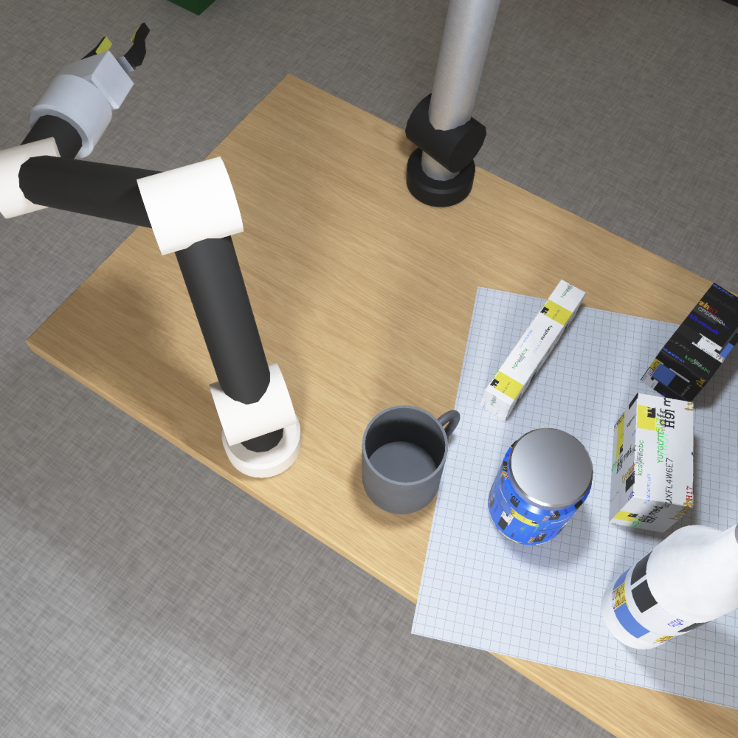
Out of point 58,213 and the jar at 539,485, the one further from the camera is point 58,213.
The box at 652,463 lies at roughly 83 centimeters from the camera.
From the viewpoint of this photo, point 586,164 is 199 centimeters away.
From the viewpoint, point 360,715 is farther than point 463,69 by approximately 50 centimeters.
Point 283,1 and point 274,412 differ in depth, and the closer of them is point 274,412.
